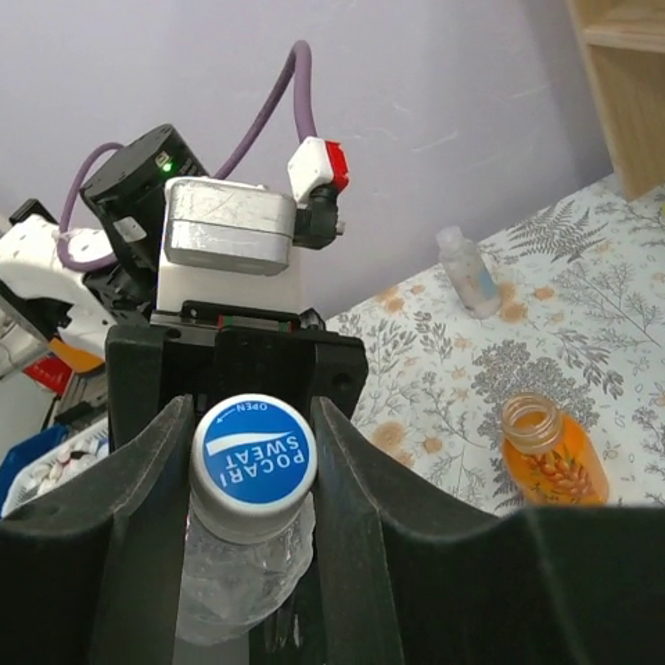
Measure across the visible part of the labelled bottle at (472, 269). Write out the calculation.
True size ≈ 4.0 cm
Edges: (451, 280), (484, 264)
Size in the image = √((484 - 451)² + (280 - 264)²) = 37 px
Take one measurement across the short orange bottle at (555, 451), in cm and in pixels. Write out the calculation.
True size ≈ 5.9 cm
Edges: (512, 473), (586, 436)
Size in the image = √((586 - 512)² + (473 - 436)²) = 83 px
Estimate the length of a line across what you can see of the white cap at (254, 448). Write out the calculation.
True size ≈ 3.4 cm
Edges: (254, 394), (254, 542)
Size in the image = 542 - 394 = 148 px
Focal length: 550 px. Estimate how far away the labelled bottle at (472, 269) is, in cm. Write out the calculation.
Depth = focal length × true size / size in the image = 550 × 4.0 / 37 = 59.5 cm
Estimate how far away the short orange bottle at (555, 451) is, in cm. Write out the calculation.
Depth = focal length × true size / size in the image = 550 × 5.9 / 83 = 39.1 cm
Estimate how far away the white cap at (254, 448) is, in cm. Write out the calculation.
Depth = focal length × true size / size in the image = 550 × 3.4 / 148 = 12.6 cm
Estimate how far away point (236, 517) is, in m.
0.12
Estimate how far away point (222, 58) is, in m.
0.64
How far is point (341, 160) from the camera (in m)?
0.19
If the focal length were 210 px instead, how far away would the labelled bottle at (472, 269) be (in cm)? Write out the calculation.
Depth = focal length × true size / size in the image = 210 × 4.0 / 37 = 22.7 cm
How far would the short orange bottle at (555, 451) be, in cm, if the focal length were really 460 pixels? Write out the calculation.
Depth = focal length × true size / size in the image = 460 × 5.9 / 83 = 32.7 cm
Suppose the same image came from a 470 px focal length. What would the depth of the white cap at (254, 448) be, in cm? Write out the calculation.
Depth = focal length × true size / size in the image = 470 × 3.4 / 148 = 10.8 cm
